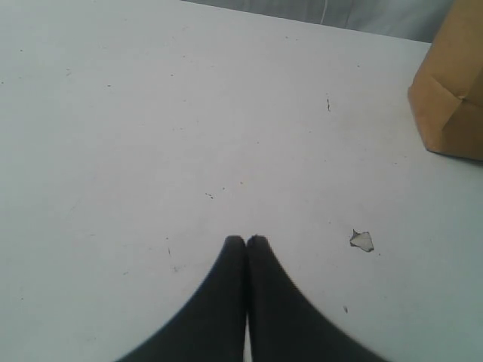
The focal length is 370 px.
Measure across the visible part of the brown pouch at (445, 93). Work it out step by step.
Actual size ≈ 16.3 cm
Edge pixels: (445, 19), (445, 153)
Size in the image = 153 − 19 = 134 px
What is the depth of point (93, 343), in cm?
23.1
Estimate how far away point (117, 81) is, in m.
0.45
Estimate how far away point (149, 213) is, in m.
0.31
